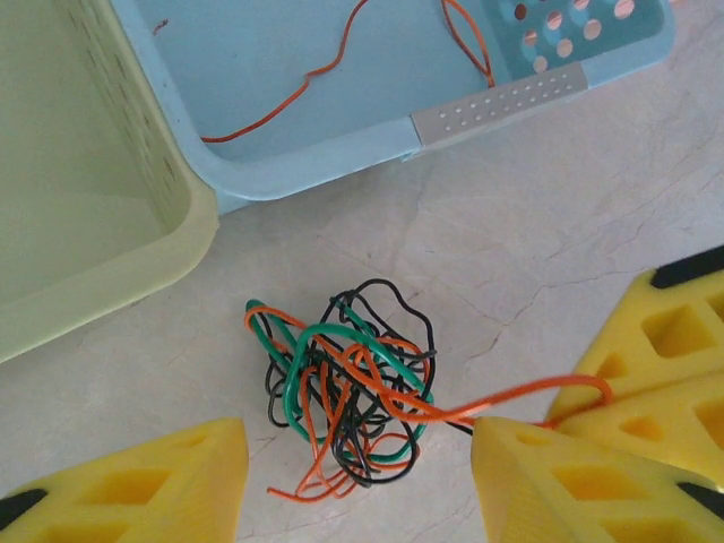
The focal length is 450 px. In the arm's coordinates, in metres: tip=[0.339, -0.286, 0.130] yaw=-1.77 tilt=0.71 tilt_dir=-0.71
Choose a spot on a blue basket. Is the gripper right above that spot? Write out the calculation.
Blue basket: at (339, 146)
Spot straight below the gripper: (260, 390)
Gap right in the picture ≈ 0.003 m
Gap up in the picture ≈ 0.073 m
Picture right, in the arm's axes = (cos(yaw), sin(yaw)) = (cos(-1.77), sin(-1.77)) = (-0.198, -0.980)
Picture up, in the arm's axes = (-sin(yaw), cos(yaw)) = (0.980, -0.198)
Move = gap right × picture right + gap up × picture up = 0.003 × (-0.198, -0.980) + 0.073 × (0.980, -0.198) = (0.071, -0.017) m
Goal = tip + move = (0.339, -0.286) + (0.071, -0.017) = (0.410, -0.303) m
Distance to move = √(0.071² + (-0.017)²) = 0.073 m
Lined up (within 0.02 m)? 0.073 ≥ 0.02, so no
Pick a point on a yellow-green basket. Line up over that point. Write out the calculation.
Yellow-green basket: at (102, 205)
Spot straight below the gripper: (260, 390)
Gap right in the picture ≈ -0.065 m
Gap up in the picture ≈ 0.074 m
Picture right, in the arm's axes = (cos(yaw), sin(yaw)) = (cos(-1.77), sin(-1.77)) = (-0.198, -0.980)
Picture up, in the arm's axes = (-sin(yaw), cos(yaw)) = (0.980, -0.198)
Move = gap right × picture right + gap up × picture up = -0.065 × (-0.198, -0.980) + 0.074 × (0.980, -0.198) = (0.085, 0.049) m
Goal = tip + move = (0.339, -0.286) + (0.085, 0.049) = (0.424, -0.237) m
Distance to move = √(0.085² + 0.049²) = 0.098 m
Lined up before moving (within 0.02 m)? 0.098 ≥ 0.02, so no
